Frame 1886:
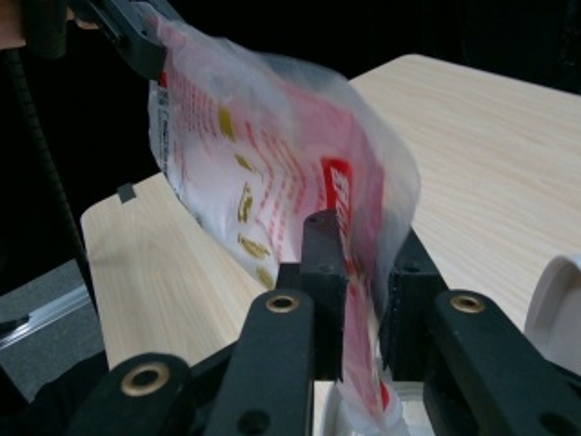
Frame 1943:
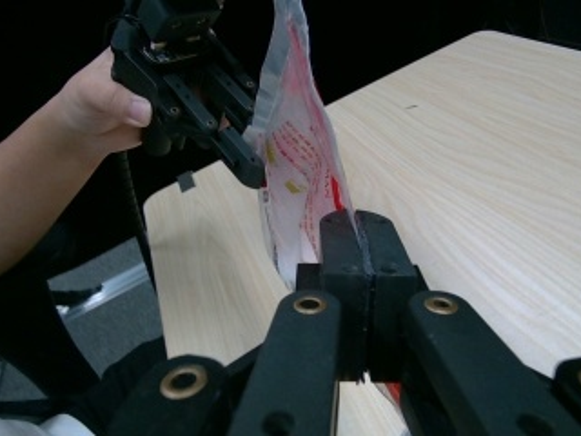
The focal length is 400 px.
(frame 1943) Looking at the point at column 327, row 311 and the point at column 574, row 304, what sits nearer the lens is the point at column 327, row 311.
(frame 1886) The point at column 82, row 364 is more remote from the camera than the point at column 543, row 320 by 34.6 centimeters.
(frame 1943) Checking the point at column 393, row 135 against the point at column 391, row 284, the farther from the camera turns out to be the point at column 393, row 135.
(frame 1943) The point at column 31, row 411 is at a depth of 41.3 centimeters.
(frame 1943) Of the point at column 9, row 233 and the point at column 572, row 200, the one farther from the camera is the point at column 9, row 233.
